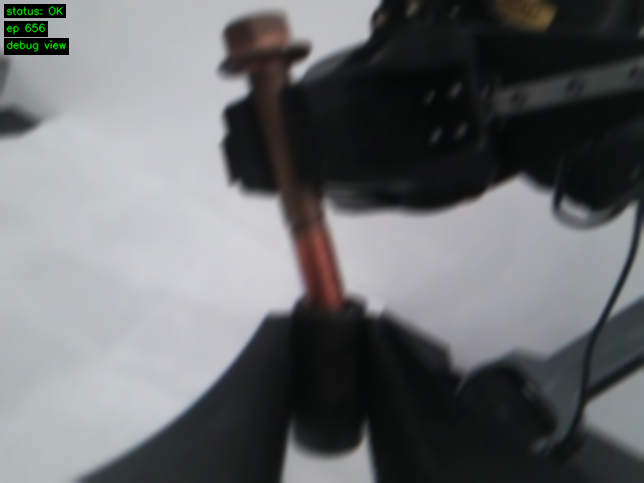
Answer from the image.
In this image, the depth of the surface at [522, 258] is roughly 696 mm.
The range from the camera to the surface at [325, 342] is 107 mm.
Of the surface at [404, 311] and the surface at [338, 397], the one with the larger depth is the surface at [404, 311].
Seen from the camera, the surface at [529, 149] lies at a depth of 150 mm.
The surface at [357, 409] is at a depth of 112 mm.
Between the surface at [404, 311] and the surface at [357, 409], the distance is 673 mm.
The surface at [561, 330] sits 727 mm from the camera.
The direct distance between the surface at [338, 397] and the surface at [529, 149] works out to 94 mm.
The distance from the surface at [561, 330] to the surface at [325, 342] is 722 mm.
